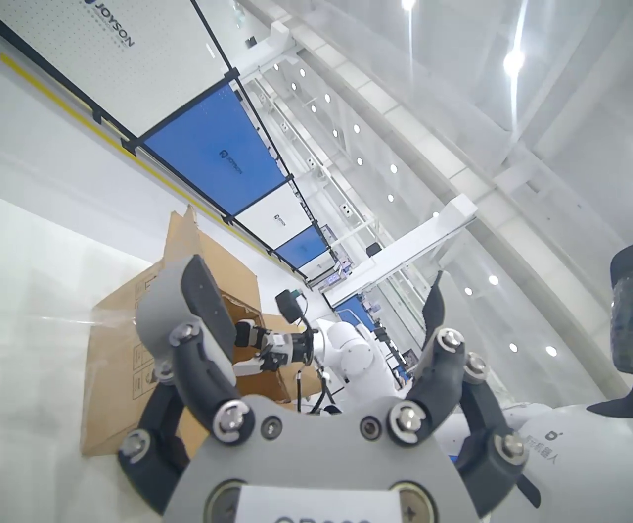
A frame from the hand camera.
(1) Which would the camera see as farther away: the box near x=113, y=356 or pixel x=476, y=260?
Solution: That would be pixel x=476, y=260.
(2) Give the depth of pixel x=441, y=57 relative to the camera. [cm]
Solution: Maybe 525.9 centimetres.
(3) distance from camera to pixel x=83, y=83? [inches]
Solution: About 59.9 inches from the camera.
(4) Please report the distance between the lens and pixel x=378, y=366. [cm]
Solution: Pixel x=378, y=366 sits about 49.7 centimetres away.
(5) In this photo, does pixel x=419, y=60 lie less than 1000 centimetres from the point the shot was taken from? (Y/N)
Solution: Y
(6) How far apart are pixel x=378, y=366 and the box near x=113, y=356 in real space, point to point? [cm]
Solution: Around 47.5 centimetres, point to point.
